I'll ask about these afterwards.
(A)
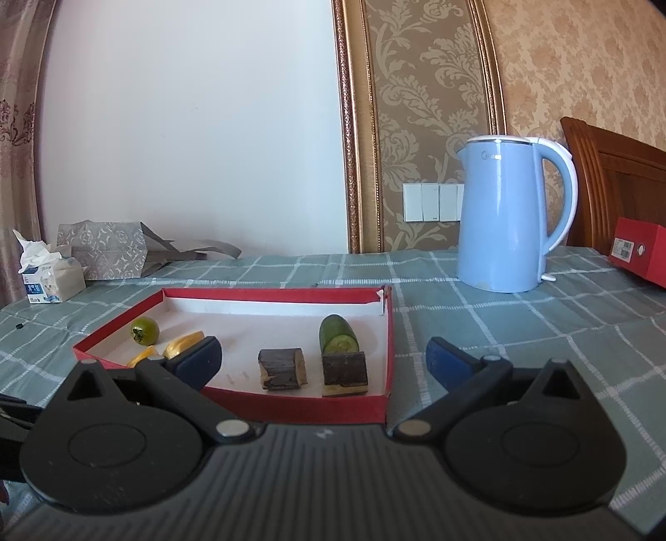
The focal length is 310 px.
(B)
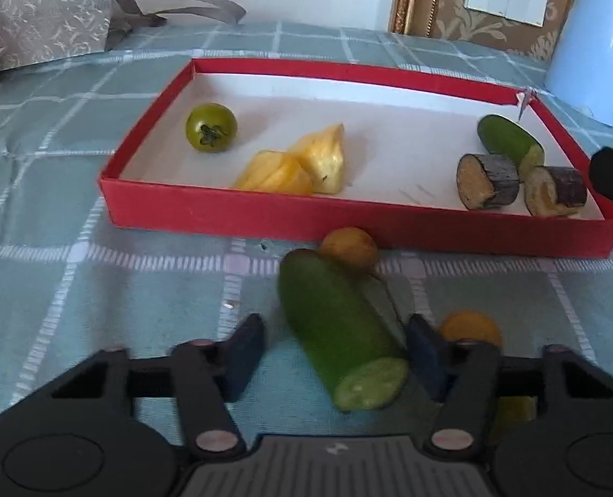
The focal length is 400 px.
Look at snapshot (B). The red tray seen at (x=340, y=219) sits 0.193 m from the camera.
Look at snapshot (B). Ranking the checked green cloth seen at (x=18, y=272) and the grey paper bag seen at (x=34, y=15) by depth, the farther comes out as the grey paper bag.
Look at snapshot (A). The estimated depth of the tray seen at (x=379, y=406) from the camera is 0.183 m.
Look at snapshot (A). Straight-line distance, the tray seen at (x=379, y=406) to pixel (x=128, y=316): 0.322 m.
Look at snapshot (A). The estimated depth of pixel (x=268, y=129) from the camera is 0.762 m.
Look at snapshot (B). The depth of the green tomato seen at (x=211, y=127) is 0.241 m.
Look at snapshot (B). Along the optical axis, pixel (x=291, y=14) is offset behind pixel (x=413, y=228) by 0.475 m.
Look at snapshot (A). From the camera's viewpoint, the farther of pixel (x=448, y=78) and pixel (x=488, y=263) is pixel (x=448, y=78).
